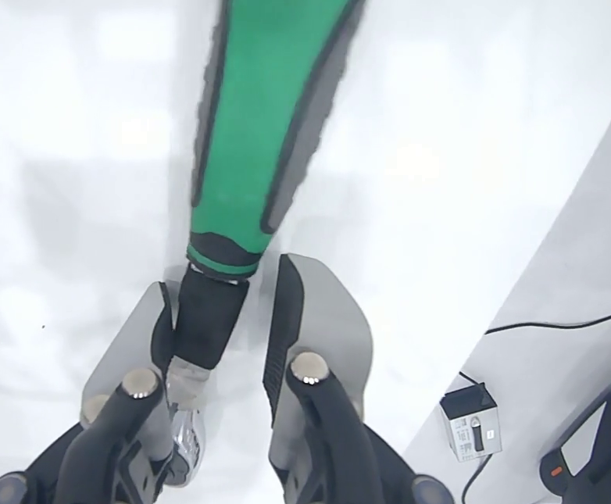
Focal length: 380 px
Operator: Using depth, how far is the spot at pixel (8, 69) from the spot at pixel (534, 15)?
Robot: 5.0 inches
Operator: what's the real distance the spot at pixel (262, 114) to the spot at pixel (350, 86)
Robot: 1.4 inches
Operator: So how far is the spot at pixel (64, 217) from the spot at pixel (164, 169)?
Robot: 1.4 inches
